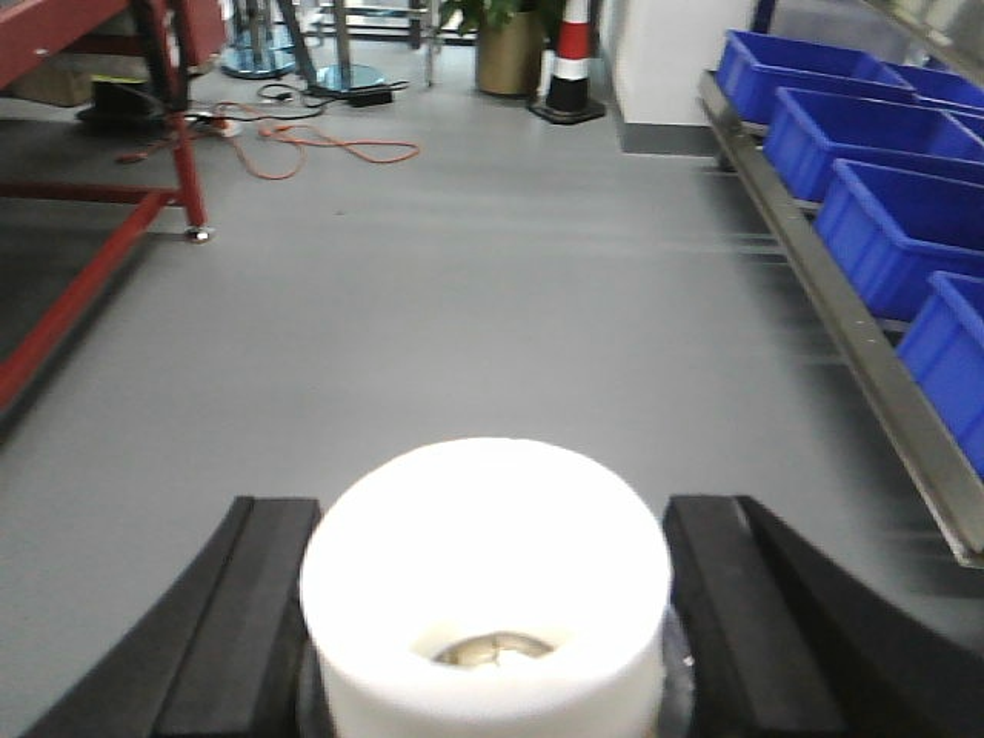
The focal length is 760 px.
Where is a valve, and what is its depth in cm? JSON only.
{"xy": [486, 577], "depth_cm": 12.1}
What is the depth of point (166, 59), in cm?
186.1
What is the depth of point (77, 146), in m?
2.634
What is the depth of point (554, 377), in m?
1.840
